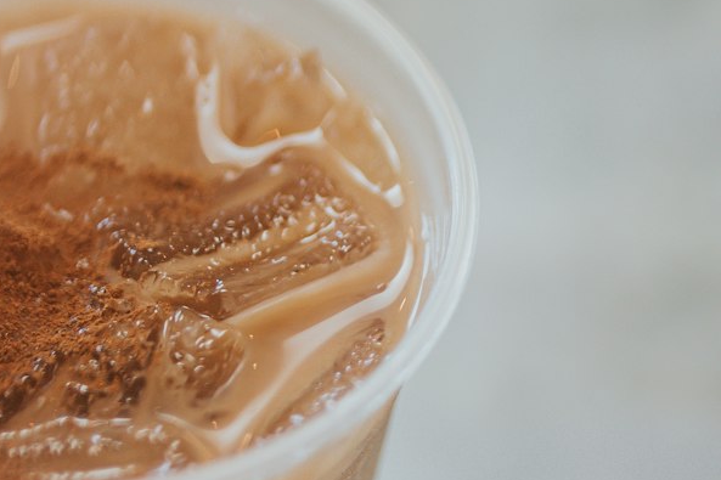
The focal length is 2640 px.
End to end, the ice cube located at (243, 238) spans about 1.2 inches.
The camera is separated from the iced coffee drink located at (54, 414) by 11.8 inches.
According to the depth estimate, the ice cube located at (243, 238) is 12.6 inches from the camera.
